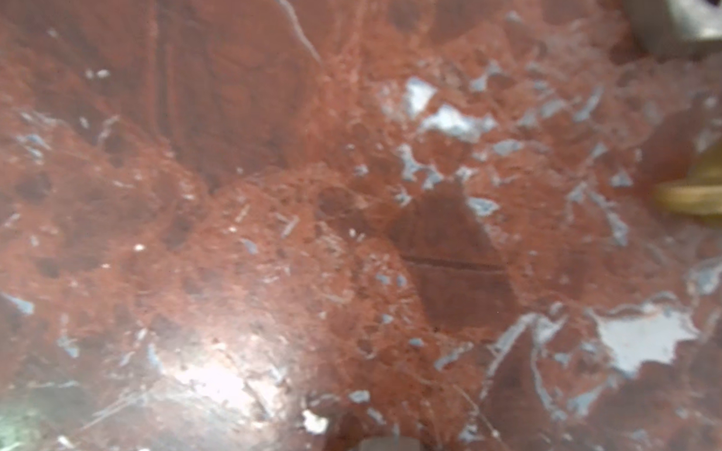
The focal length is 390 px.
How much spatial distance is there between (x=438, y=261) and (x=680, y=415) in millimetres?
67

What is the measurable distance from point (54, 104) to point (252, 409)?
75mm

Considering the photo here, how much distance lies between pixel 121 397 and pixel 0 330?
0.031 m

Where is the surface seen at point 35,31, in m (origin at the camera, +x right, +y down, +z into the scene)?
(-0.066, -0.037, 0.089)

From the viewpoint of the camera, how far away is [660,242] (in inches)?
3.24

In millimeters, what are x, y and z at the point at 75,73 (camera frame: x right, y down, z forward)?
(-59, -29, 89)

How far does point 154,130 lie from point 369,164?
4.6 cm

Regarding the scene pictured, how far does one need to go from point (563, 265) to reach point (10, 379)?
131mm

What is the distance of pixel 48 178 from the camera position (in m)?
0.092

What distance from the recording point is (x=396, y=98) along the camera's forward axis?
0.084 meters

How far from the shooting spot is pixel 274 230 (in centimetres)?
8.9

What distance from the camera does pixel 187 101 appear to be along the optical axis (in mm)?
88

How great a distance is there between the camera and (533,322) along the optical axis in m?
0.086

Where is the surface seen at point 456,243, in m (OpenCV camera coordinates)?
(0.021, 0.004, 0.086)

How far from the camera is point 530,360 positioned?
0.286 feet

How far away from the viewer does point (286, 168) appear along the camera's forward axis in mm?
88

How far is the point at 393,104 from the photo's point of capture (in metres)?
0.084

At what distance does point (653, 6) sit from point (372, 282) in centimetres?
7.2
